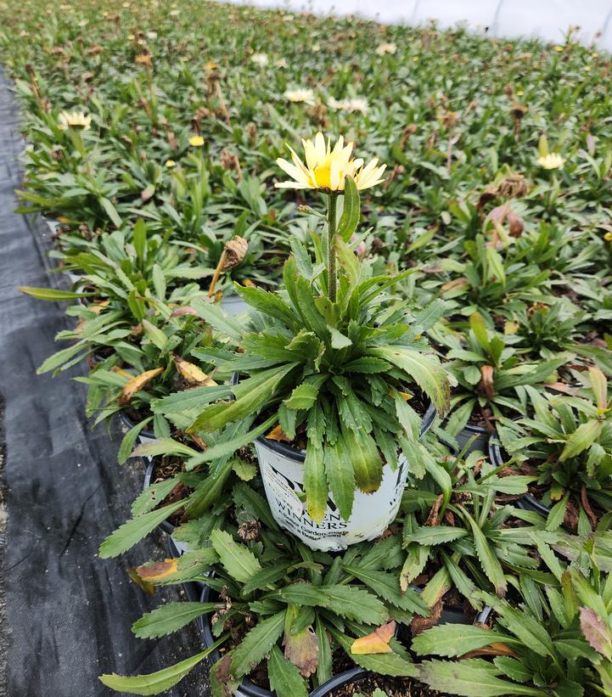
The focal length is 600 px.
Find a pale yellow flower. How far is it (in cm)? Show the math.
Pixel: (328, 166)
Endpoints: (277, 163), (384, 169)
Size in the image = √((384 - 277)² + (169 - 163)²) = 107 px
Actual size ≈ 9.4 cm
Depth = focal length · actual size / size in the image = 600 · 9.4 / 107 = 52.7 cm
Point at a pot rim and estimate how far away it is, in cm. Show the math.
Pixel: (301, 452)
Endpoints: (255, 439), (432, 424)
Size in the image = √((432 - 255)² + (439 - 424)²) = 178 px
Actual size ≈ 15.4 cm
Depth = focal length · actual size / size in the image = 600 · 15.4 / 178 = 51.9 cm
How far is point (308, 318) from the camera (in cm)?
53.6
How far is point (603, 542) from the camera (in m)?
0.622
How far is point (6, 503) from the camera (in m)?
0.815
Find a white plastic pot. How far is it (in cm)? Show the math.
Pixel: (331, 524)
Endpoints: (265, 488), (399, 505)
Size in the image = √((399 - 265)² + (505 - 488)²) = 135 px
Actual size ≈ 12.8 cm
Depth = focal length · actual size / size in the image = 600 · 12.8 / 135 = 56.9 cm
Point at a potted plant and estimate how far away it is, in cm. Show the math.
Pixel: (329, 379)
Endpoints: (319, 134), (333, 548)
Size in the image = √((333 - 319)² + (548 - 134)²) = 414 px
Actual size ≈ 36.7 cm
Depth = focal length · actual size / size in the image = 600 · 36.7 / 414 = 53.2 cm
